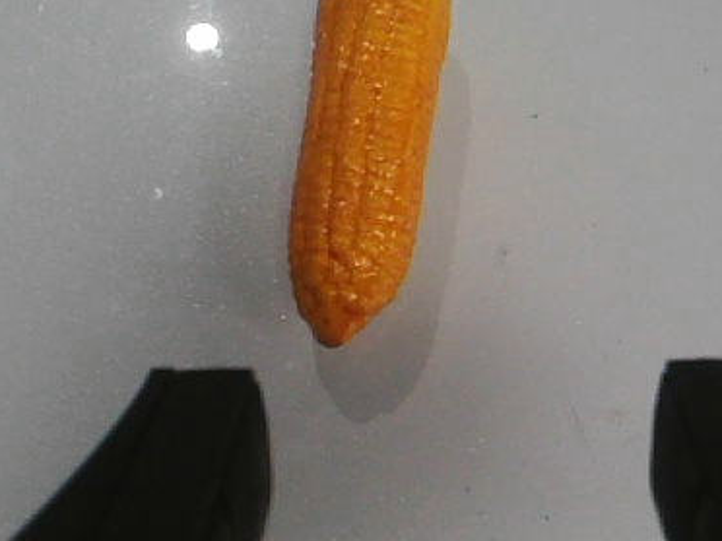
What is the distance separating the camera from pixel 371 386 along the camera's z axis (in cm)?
30.1

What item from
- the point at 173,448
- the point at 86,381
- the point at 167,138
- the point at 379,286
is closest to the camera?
the point at 173,448

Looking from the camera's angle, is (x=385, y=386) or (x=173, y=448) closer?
(x=173, y=448)

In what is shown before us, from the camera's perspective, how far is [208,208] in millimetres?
320

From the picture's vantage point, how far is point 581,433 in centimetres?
29.6

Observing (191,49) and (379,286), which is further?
(191,49)

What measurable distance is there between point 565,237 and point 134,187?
0.473ft

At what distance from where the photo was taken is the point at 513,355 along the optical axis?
304mm

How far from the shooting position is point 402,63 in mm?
290

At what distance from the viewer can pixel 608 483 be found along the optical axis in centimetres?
29.2

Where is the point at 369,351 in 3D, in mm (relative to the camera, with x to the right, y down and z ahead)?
(3, 25, 305)

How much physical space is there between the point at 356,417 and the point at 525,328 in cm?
6.0

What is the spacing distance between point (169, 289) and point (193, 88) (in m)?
0.073

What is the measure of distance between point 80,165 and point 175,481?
0.251 m

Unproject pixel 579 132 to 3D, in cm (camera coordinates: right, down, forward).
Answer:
(7.7, -4.8, 32.8)

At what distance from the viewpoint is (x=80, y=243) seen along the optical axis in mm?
317

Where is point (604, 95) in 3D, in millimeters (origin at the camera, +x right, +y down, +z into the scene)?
(87, -62, 333)

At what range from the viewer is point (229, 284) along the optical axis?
0.312 metres

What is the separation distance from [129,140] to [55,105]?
0.029m

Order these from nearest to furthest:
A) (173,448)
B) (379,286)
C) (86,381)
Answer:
(173,448) → (379,286) → (86,381)

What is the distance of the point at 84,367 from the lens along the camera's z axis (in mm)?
304

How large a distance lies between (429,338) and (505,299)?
28 mm

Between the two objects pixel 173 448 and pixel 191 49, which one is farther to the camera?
pixel 191 49
